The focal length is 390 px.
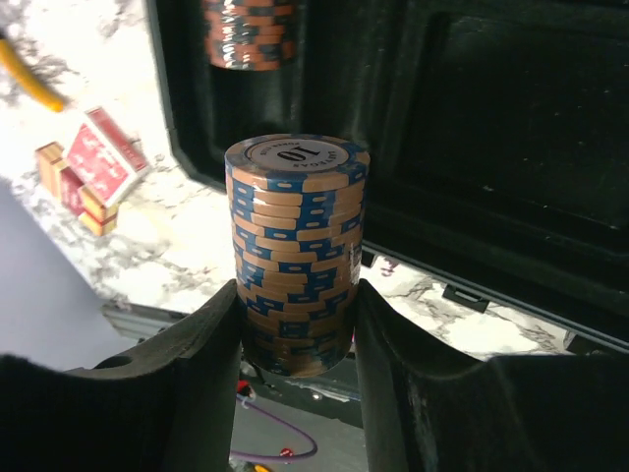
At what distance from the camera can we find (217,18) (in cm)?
14.8

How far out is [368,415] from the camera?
4.30 inches

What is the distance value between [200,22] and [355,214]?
12.1 centimetres

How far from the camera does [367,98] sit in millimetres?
175

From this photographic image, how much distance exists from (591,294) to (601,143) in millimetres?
56

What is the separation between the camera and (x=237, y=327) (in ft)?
0.40

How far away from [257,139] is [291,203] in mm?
33

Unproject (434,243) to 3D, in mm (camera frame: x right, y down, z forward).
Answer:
(49, 2, 160)

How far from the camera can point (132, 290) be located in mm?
562

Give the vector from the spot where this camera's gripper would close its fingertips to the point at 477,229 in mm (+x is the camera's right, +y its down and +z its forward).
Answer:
(71, -23, 8)

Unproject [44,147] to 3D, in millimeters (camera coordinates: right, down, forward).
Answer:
(-282, -95, 394)

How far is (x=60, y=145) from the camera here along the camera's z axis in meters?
0.40

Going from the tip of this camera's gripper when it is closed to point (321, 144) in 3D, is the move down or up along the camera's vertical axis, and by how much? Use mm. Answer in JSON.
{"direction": "up", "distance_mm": 47}

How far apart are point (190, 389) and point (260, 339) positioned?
4.1cm

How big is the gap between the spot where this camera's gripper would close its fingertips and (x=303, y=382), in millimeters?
337

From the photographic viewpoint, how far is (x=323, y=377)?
42.4 centimetres

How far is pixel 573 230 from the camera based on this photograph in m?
0.15

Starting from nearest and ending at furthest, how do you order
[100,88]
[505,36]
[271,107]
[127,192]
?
[505,36] → [271,107] → [100,88] → [127,192]

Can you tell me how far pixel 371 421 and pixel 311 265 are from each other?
0.147 ft

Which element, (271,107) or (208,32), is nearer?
(208,32)

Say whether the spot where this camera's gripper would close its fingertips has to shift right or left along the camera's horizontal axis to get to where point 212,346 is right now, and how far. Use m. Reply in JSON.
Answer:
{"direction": "left", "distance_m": 0.020}

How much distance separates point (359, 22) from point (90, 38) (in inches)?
8.86

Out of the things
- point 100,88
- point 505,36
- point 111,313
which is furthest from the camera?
point 111,313

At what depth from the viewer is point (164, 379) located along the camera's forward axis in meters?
0.07

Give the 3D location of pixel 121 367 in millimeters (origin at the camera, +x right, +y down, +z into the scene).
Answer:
(-36, 24, 70)

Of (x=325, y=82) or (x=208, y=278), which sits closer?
(x=325, y=82)

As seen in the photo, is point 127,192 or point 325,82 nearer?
point 325,82
